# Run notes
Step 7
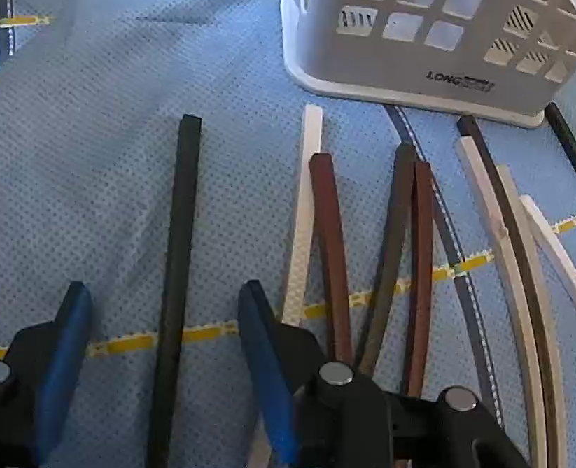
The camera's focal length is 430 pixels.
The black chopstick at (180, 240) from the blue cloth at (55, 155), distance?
Roughly 5.2cm.
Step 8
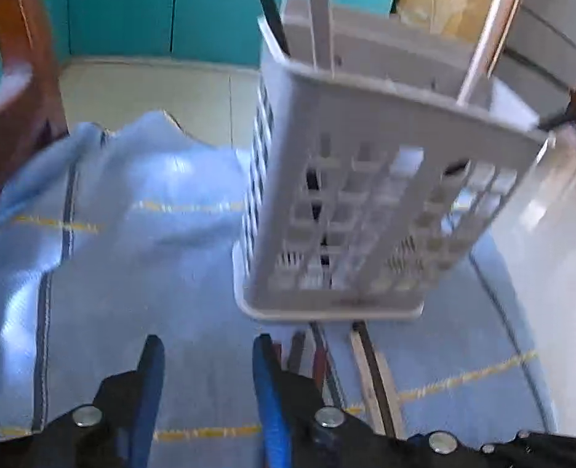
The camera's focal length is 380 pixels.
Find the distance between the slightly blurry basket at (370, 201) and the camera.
16.4cm.
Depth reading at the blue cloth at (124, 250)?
It's about 22.0cm away.
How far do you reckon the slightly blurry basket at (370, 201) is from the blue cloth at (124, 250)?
Approximately 15.1cm.
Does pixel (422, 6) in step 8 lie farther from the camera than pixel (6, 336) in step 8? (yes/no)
yes
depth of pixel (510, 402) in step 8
Maybe 21.9cm.
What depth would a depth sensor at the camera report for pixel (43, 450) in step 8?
Roughly 5.6cm from the viewpoint.
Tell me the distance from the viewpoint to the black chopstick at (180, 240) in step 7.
It's 12.5cm away.
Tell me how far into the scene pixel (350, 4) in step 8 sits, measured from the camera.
It's roughly 127.3cm from the lens.
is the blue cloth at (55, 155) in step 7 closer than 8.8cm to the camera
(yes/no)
no
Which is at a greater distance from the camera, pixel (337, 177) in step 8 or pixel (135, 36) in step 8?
That would be pixel (135, 36) in step 8.
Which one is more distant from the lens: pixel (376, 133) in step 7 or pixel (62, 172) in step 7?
Pixel (376, 133) in step 7, I'd say.
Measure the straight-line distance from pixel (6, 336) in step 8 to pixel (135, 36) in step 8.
roughly 142.8cm
